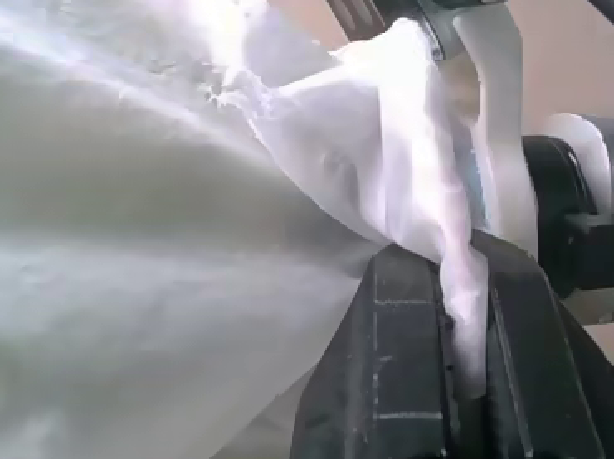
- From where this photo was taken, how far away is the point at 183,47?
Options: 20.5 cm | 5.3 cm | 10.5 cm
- 10.5 cm
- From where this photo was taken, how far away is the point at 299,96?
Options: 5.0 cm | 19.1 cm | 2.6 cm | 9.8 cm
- 9.8 cm
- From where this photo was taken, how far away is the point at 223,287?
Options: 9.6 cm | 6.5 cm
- 9.6 cm
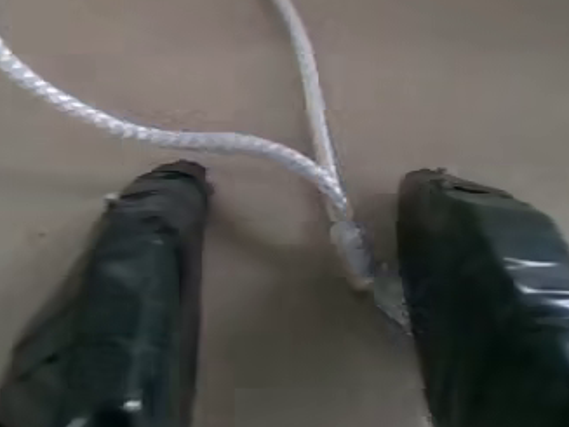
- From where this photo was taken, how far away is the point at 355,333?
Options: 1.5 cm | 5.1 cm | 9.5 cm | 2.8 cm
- 9.5 cm
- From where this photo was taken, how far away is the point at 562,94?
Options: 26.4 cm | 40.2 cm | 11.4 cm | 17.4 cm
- 11.4 cm
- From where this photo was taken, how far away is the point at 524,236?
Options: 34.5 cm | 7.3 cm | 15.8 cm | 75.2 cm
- 7.3 cm
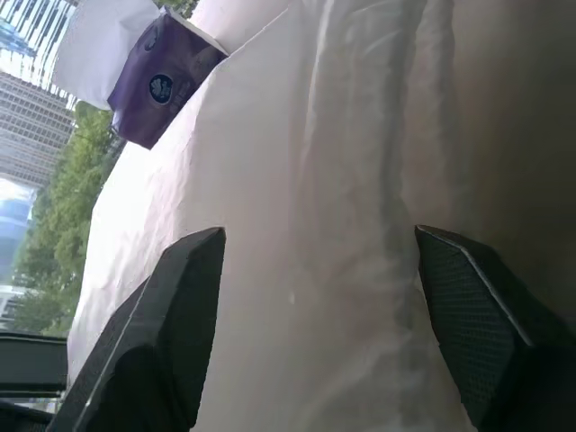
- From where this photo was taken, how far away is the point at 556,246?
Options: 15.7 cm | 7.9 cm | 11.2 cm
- 7.9 cm
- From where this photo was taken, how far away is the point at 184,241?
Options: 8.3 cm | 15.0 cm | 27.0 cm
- 8.3 cm
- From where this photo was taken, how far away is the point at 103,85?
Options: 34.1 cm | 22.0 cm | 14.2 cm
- 34.1 cm
